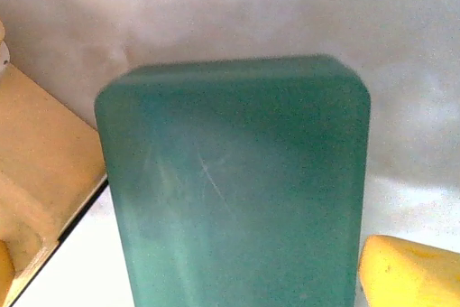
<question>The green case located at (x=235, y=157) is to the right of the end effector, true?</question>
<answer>yes</answer>
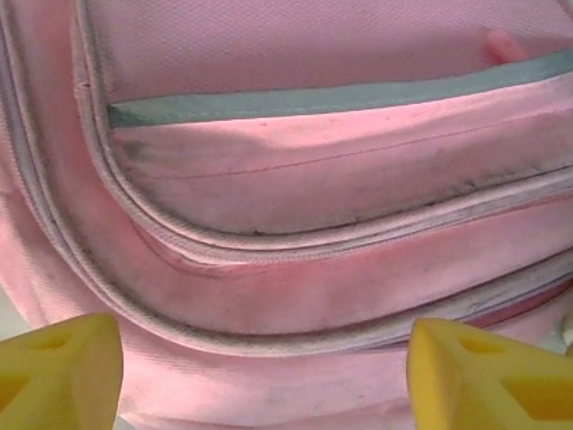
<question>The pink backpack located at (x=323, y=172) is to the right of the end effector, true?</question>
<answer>yes</answer>
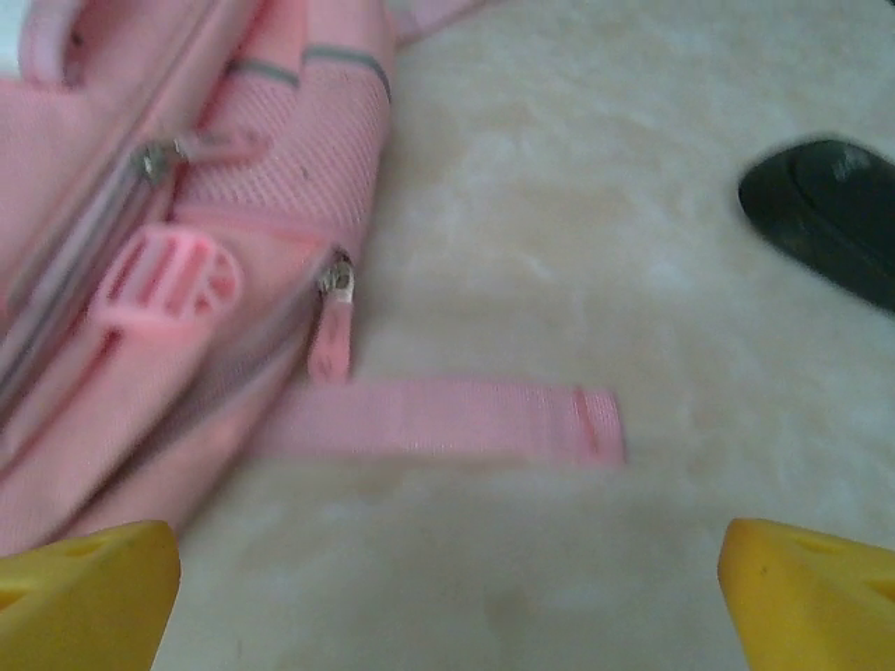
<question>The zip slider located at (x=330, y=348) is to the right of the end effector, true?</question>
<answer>no</answer>
